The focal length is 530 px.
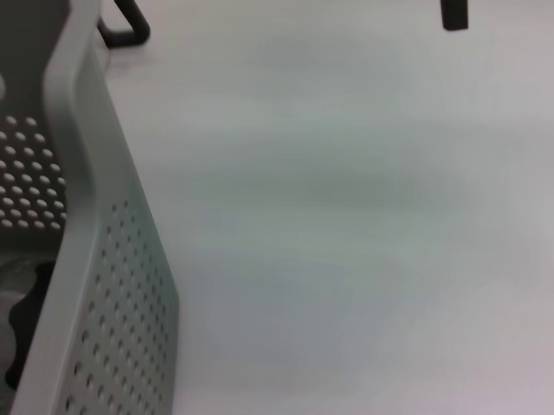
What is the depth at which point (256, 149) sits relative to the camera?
0.394 metres

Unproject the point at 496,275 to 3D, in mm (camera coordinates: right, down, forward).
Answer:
(134, 38, 318)

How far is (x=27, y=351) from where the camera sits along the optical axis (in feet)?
0.769

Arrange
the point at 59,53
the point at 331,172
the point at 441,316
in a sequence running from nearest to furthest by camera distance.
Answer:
the point at 59,53
the point at 441,316
the point at 331,172

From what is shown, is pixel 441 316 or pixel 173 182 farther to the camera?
pixel 173 182

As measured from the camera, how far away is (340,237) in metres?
0.341

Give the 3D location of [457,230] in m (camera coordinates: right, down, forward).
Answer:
(0.119, 0.012, 0.339)

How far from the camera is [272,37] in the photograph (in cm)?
48.1

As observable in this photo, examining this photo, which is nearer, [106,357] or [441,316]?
[106,357]

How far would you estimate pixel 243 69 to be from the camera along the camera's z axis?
1.488 feet

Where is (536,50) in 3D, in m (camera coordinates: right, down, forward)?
(0.223, -0.136, 0.448)

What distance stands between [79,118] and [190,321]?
0.185m

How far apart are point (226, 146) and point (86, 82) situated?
235mm

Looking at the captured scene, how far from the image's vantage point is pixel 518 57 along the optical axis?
1.455ft

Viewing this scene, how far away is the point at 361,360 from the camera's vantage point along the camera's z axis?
0.290m

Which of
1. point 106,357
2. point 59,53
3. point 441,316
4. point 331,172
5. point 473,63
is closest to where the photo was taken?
point 59,53

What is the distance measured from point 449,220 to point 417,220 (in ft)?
0.066

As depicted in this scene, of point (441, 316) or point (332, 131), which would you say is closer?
point (441, 316)

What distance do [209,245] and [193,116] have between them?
12.7 cm

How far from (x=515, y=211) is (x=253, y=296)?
179mm

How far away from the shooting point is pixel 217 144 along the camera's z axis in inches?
15.71

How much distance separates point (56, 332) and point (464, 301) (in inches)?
9.46

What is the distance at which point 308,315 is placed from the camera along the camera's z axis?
308mm
